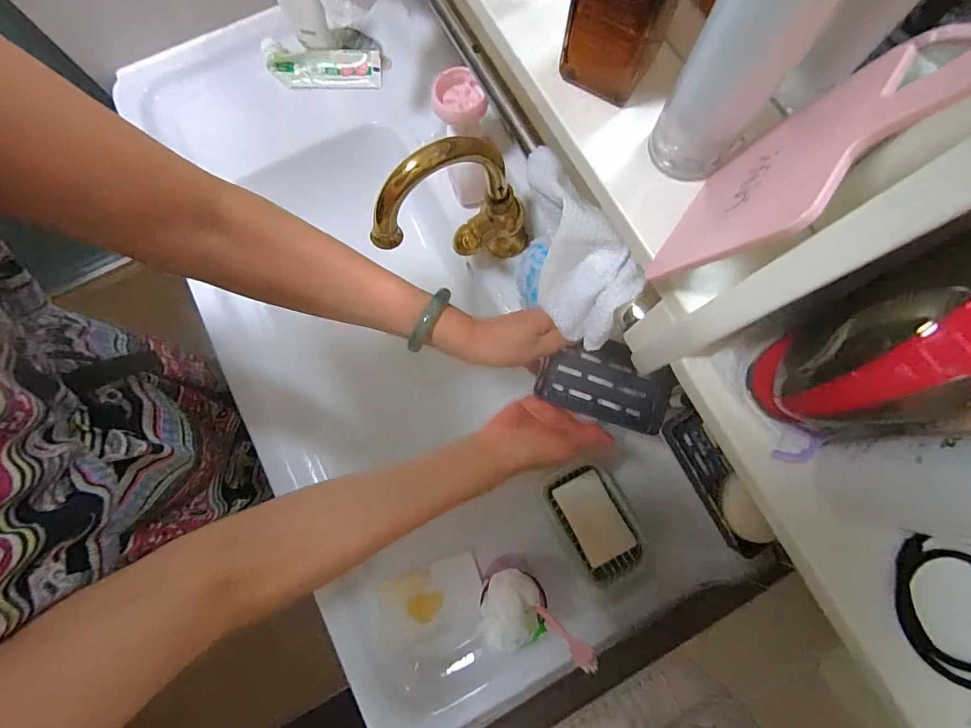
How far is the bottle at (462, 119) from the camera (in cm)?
55.8
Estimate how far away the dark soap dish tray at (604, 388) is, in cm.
43.4
